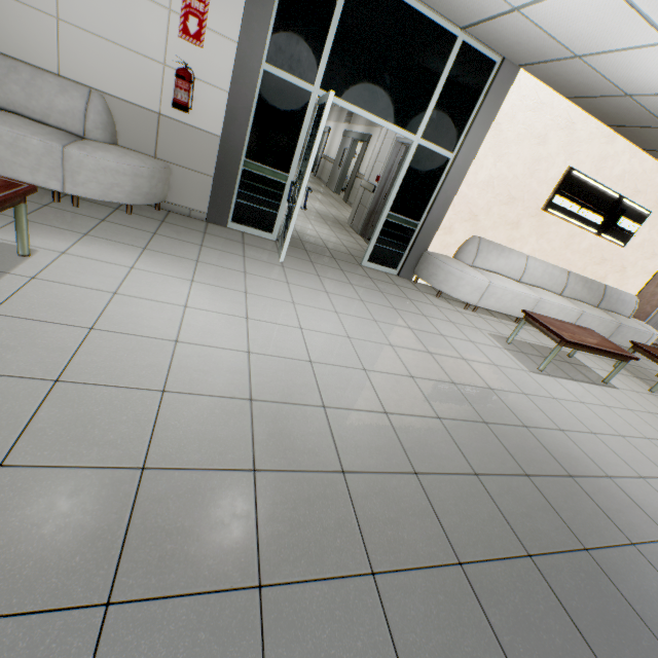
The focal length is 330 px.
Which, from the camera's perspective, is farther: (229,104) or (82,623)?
(229,104)

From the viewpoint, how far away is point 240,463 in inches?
65.7

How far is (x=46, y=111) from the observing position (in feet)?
11.5

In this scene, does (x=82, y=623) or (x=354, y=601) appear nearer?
(x=82, y=623)

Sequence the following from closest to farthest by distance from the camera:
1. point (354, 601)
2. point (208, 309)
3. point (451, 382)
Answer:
point (354, 601) → point (208, 309) → point (451, 382)

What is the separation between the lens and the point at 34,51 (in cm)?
347

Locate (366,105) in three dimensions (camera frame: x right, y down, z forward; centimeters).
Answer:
(51, -303, 445)

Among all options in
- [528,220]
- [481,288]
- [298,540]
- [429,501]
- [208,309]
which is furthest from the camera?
[528,220]

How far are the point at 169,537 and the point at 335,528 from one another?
28.4 inches

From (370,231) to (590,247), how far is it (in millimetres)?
4500

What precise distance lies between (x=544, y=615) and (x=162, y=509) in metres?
1.82

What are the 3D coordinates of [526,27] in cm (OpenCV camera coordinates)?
(214, -327, 356)

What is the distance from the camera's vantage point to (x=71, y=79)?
144 inches

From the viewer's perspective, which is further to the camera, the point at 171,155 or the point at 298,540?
the point at 171,155

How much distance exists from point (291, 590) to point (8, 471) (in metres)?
1.20

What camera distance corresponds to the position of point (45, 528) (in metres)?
1.18

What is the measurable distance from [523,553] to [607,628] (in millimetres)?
421

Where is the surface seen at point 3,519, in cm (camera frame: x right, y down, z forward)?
(-114, 67, 116)

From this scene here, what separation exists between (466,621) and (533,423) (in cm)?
218

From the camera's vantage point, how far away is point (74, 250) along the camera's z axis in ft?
9.25

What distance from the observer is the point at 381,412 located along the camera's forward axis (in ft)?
7.95

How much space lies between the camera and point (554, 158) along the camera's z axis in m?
5.41

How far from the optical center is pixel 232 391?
6.81ft
